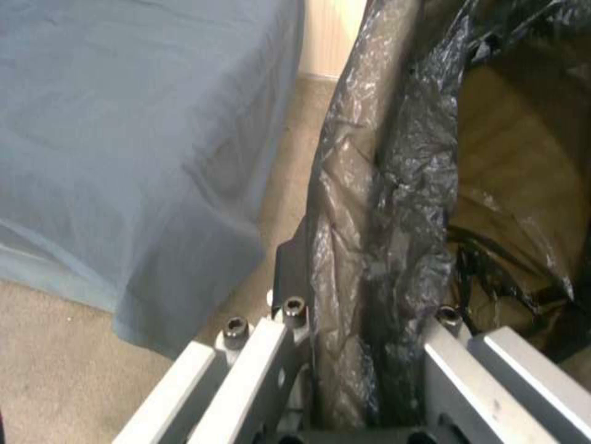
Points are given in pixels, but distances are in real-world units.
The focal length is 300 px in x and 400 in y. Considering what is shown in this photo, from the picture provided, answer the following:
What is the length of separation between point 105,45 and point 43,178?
0.234m

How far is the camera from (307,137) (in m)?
0.893

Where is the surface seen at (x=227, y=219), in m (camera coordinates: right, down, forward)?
(-0.089, -0.007, 0.405)

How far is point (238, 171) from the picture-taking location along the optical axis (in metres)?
0.451

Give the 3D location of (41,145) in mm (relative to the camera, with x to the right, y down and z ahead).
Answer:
(-281, -68, 334)

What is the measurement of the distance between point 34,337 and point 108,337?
13.3 cm

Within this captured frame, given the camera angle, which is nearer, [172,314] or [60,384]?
[172,314]

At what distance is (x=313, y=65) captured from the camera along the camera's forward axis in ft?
3.443

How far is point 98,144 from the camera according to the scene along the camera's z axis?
33.7 cm

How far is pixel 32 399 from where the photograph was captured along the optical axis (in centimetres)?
49.7

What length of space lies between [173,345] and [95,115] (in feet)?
0.765

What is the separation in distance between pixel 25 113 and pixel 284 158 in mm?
566

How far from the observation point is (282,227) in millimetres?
708

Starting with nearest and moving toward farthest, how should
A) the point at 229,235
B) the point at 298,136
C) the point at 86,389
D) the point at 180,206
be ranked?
the point at 180,206
the point at 229,235
the point at 86,389
the point at 298,136

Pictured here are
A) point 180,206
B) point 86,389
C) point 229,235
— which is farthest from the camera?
point 86,389

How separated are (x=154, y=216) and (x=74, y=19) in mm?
414

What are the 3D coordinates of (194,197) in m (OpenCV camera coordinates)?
(-0.112, -0.024, 0.337)

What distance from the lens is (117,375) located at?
522 mm

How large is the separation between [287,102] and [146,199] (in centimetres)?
48.3

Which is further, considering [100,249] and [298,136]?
[298,136]

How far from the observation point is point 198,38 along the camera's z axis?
494 millimetres

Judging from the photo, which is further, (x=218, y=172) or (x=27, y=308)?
(x=27, y=308)

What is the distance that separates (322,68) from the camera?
104.8 centimetres
